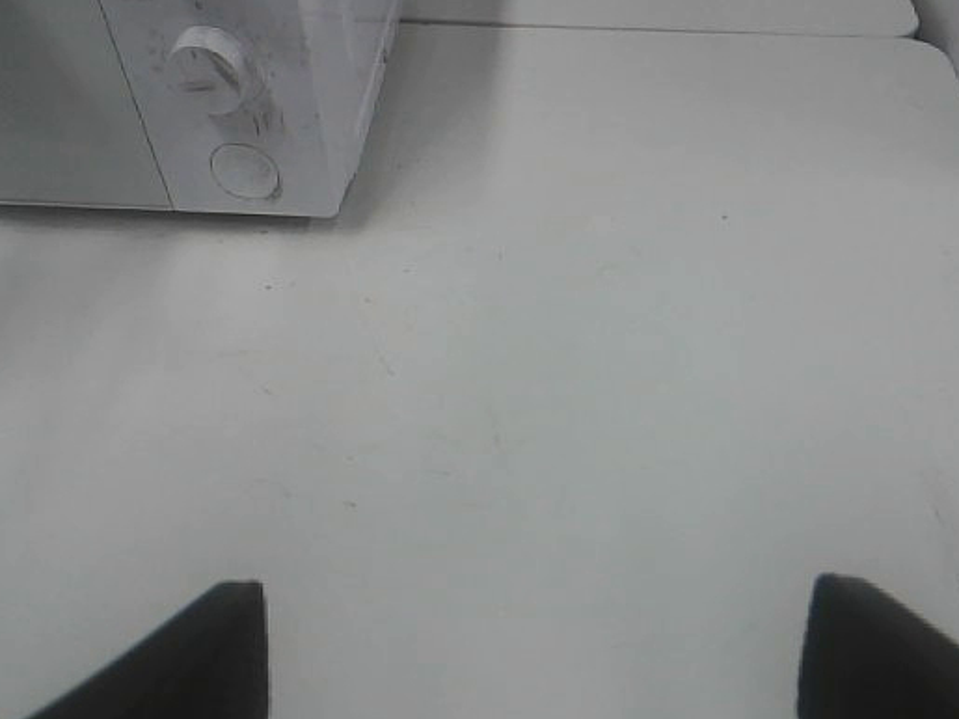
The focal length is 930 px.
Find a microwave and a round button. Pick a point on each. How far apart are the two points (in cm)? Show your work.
Microwave: pixel (203, 103), depth ≈ 44.8 cm
Round button: pixel (244, 170), depth ≈ 49.8 cm
Gap across the image ≈ 2.0 cm
Depth gap = 49.8 − 44.8 = 5.0 cm
Distance = √(gap across the image² + depth gap²) = √(2.0² + 5.0²) = 5.4 cm
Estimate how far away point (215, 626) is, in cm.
10.0
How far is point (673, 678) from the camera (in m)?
0.37
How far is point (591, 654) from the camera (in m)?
0.37
